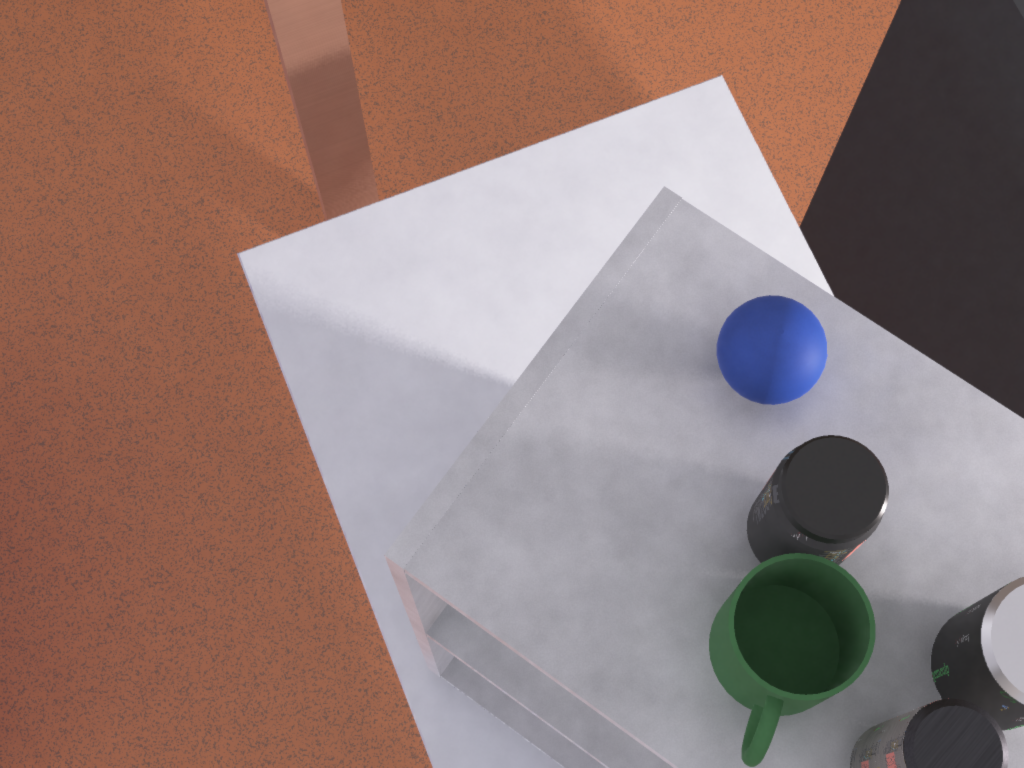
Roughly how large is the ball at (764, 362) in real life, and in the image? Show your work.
True size ≈ 6.5 cm
Endpoints: (747, 398), (796, 301)
Size in pixels = √((796 − 747)² + (398 − 301)²) = 109 px
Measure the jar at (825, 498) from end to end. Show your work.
True size ≈ 7.4 cm
Endpoints: (790, 553), (861, 444)
Size in pixels = √((861 − 790)² + (553 − 444)²) = 130 px
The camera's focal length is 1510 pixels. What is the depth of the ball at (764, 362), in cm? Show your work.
Depth = focal length × true size / size in pixels = 1510 × 6.5 / 109 = 90.0 cm
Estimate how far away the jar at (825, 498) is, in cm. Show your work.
Depth = focal length × true size / size in pixels = 1510 × 7.4 / 130 = 86.0 cm
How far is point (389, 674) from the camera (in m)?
2.276
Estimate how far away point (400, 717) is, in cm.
225.7
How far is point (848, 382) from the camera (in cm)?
96.2
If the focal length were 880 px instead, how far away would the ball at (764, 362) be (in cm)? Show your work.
Depth = focal length × true size / size in pixels = 880 × 6.5 / 109 = 52.5 cm
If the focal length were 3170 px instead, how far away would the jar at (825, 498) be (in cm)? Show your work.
Depth = focal length × true size / size in pixels = 3170 × 7.4 / 130 = 180.4 cm
